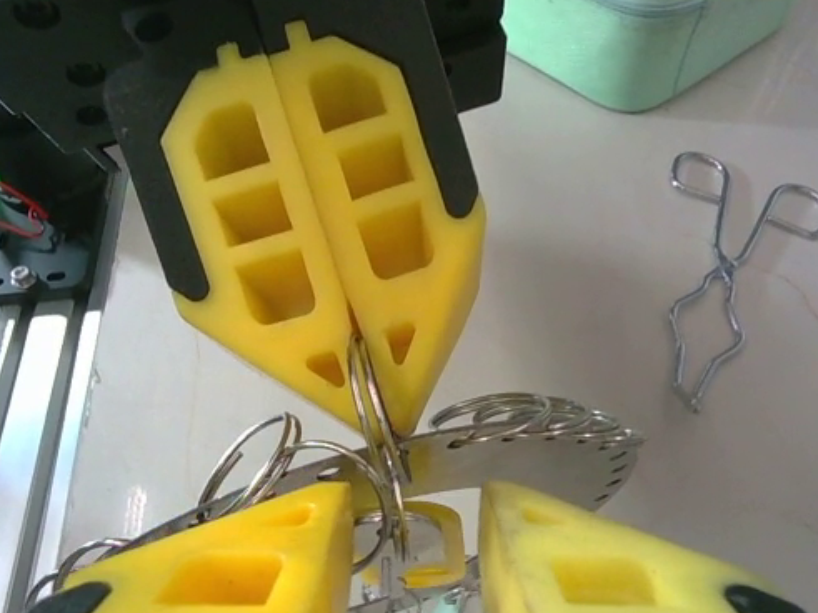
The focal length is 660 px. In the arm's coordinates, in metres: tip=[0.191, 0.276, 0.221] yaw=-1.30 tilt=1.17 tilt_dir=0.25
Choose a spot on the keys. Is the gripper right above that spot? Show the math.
Keys: at (435, 537)
Where the gripper would land: (412, 568)
Gap right in the image ≈ 0.005 m
Gap up in the image ≈ 0.007 m
Image right, in the arm's axes = (cos(yaw), sin(yaw)) = (cos(-1.30), sin(-1.30)) = (0.267, -0.964)
Image up, in the arm's axes = (-sin(yaw), cos(yaw)) = (0.964, 0.267)
Move = gap right × image right + gap up × image up = 0.005 × (0.267, -0.964) + 0.007 × (0.964, 0.267) = (0.008, -0.003) m
Target = tip + move = (0.191, 0.276) + (0.008, -0.003) = (0.199, 0.273) m
Distance to move = √(0.008² + (-0.003)²) = 0.009 m
Lined up (within 0.02 m)? 0.009 < 0.02, so yes
